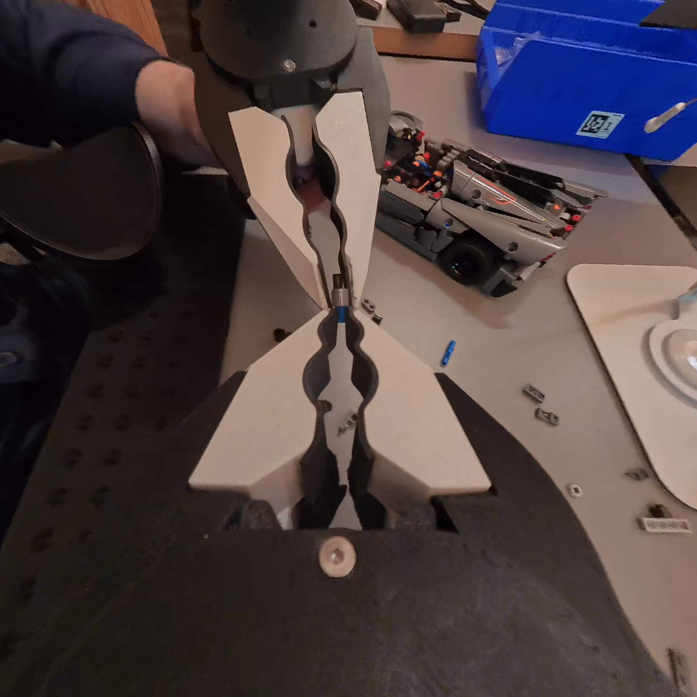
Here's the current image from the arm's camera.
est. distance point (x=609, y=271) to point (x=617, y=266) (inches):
0.6
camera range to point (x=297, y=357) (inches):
3.9
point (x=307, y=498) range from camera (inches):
8.0
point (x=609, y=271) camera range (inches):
12.9
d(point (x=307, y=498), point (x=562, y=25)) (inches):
28.5
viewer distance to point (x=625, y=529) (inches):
8.7
